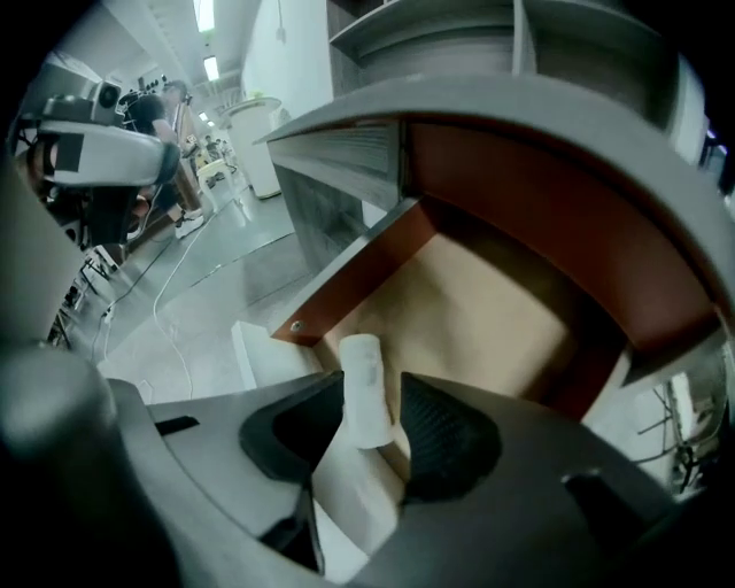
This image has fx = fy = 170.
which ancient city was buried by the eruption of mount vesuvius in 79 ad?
pompeii
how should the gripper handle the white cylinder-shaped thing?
hold it gently around the sides so it doesn't get squashed or slip.
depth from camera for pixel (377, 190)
16.2 centimetres.
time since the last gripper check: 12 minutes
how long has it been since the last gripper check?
it's been 12 minutes since the last gripper check.
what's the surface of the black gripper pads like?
they look textured, with a fine bumpy or ridged pattern.
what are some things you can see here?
a drawer, a white cylinder, gripper fingers, shelves, cables, a person
